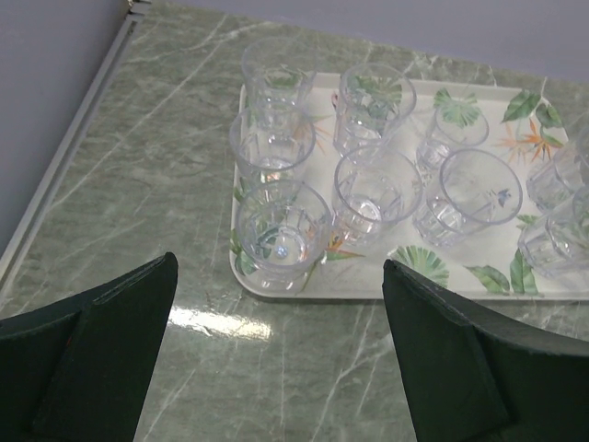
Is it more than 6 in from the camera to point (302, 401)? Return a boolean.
true

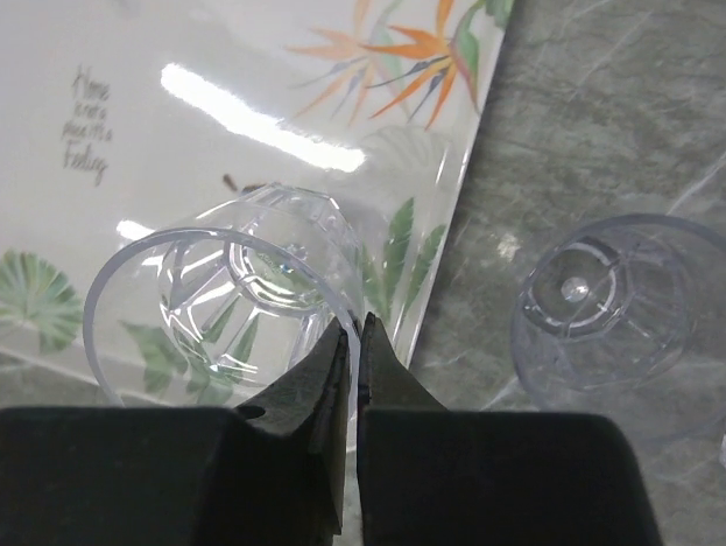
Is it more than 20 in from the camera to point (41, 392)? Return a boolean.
false

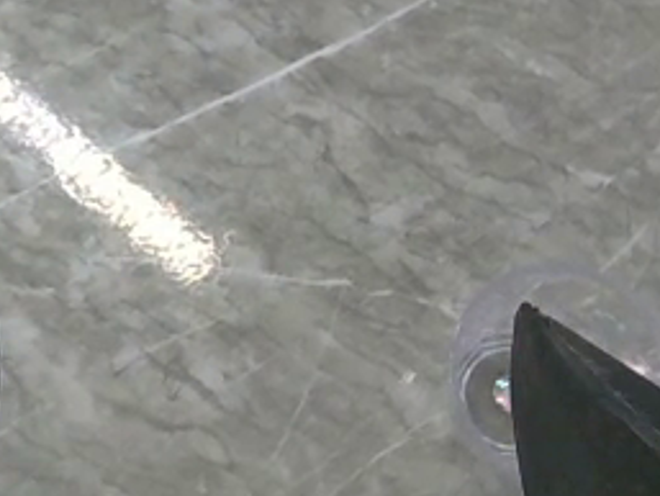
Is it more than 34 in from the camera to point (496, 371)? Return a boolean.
false

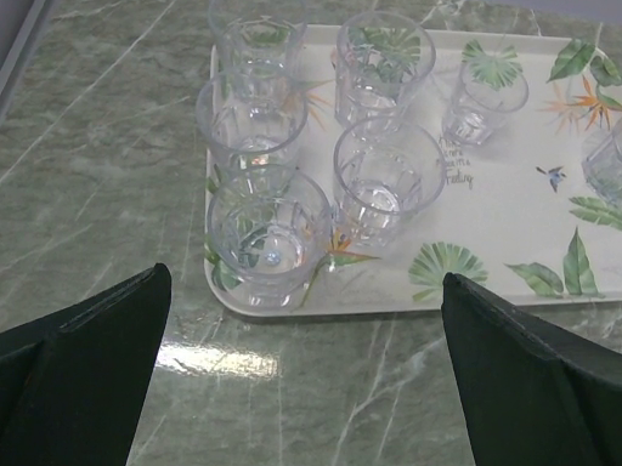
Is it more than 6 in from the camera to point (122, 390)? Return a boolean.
false

